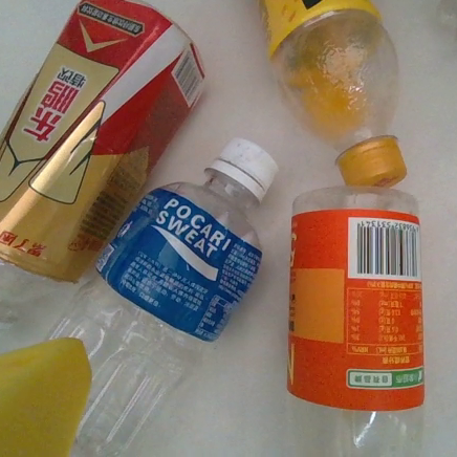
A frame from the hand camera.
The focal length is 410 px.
In a frame centered on the yellow cap at x=373, y=162 with image x pointing right, is the x coordinate of the blue-labelled bottle at x=180, y=263 negative or positive? negative
Using screen coordinates where y increases downward, is the dy needed to move a cursor from the amber yellow-labelled bottle at x=331, y=52 to the yellow cap at x=373, y=162 positive or negative? positive
Would the amber yellow-labelled bottle at x=331, y=52 be cut away before the middle if you cropped the photo bit by bit from its left side? no
Reading this photo right to left, which comes first, the blue-labelled bottle at x=180, y=263 or the yellow cap at x=373, y=162? the yellow cap
Which half of the frame is the worse place to drop a tool that must not touch the amber yellow-labelled bottle at x=331, y=52, right or left? right
